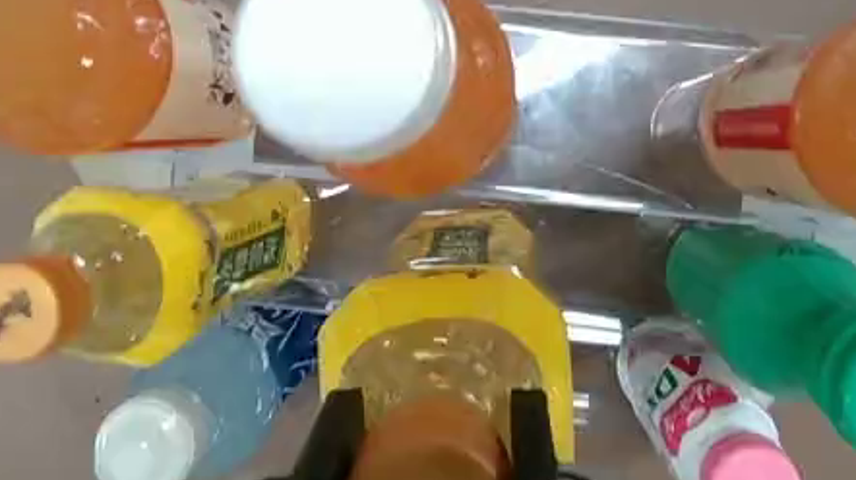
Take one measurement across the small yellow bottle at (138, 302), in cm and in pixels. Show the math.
Physical span ≈ 6.0 cm
Edge pixels: (131, 192), (143, 364)
Apparent span = √((143 − 131)² + (364 − 192)²) = 172 px
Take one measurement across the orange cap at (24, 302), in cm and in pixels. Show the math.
Physical span ≈ 2.8 cm
Edge pixels: (14, 261), (38, 357)
Apparent span = √((38 − 14)² + (357 − 261)²) = 99 px
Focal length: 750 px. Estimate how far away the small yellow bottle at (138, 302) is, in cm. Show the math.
Distance from the camera = focal length × physical span / apparent span = 750 × 6.0 / 172 = 26.2 cm
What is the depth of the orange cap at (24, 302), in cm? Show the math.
Distance from the camera = focal length × physical span / apparent span = 750 × 2.8 / 99 = 21.2 cm
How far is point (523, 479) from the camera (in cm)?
11.5
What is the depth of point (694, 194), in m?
0.32
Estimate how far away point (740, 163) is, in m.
0.28
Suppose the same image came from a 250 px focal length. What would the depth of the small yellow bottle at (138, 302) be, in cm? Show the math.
Distance from the camera = focal length × physical span / apparent span = 250 × 6.0 / 172 = 8.7 cm
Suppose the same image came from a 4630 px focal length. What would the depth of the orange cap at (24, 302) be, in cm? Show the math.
Distance from the camera = focal length × physical span / apparent span = 4630 × 2.8 / 99 = 130.9 cm
